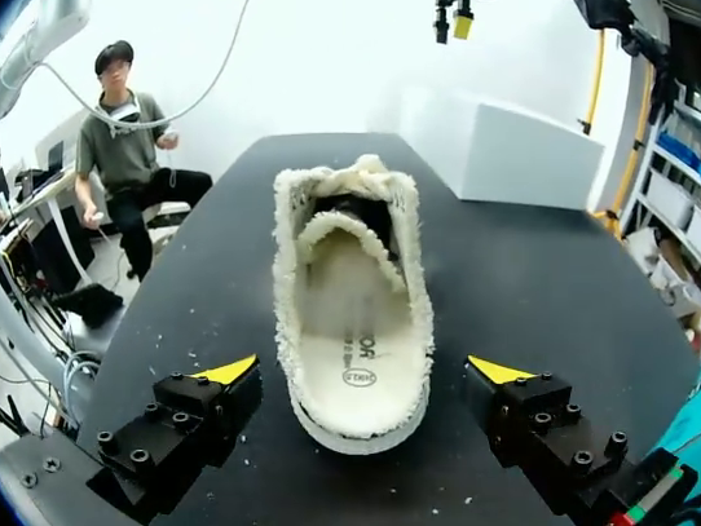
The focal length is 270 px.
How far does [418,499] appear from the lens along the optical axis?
99mm

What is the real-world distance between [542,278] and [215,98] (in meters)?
1.687

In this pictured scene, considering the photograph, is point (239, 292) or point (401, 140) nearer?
point (239, 292)

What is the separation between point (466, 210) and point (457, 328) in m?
0.204

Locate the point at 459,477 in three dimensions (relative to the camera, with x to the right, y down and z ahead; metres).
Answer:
(0.058, 0.118, 0.106)

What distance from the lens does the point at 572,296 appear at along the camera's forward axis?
0.210 metres

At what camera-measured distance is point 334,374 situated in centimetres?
13.4

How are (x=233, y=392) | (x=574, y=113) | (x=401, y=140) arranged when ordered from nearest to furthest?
(x=233, y=392), (x=401, y=140), (x=574, y=113)

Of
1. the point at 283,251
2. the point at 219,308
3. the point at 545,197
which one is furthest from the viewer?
the point at 545,197

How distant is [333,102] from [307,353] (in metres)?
1.488

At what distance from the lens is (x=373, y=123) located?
4.539 feet

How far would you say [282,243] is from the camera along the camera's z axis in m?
0.138

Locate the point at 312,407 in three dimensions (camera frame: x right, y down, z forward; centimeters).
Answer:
(-1.7, 6.1, 10.4)

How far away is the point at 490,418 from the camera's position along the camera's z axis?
0.228 ft

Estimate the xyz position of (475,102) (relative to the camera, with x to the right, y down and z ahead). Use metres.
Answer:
(0.153, -0.203, 0.274)

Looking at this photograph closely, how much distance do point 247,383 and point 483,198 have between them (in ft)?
1.242

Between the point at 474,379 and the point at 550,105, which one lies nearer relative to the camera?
the point at 474,379

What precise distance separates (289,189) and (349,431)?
0.120 metres

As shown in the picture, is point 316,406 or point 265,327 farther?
point 265,327

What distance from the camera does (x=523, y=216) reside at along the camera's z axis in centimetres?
33.1

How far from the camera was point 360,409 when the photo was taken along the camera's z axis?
0.112 metres

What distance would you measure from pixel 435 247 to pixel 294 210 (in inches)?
6.63

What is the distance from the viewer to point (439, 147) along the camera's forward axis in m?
0.408
